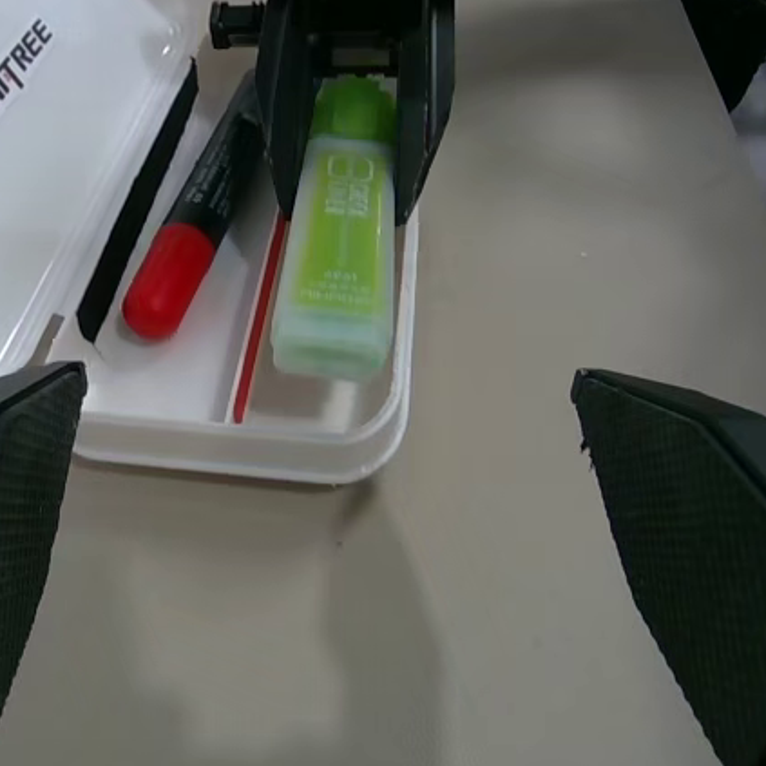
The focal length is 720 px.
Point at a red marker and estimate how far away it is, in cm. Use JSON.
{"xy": [181, 252], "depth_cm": 20.8}
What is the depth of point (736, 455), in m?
0.069
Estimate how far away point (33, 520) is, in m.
0.082
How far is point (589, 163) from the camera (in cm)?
23.2
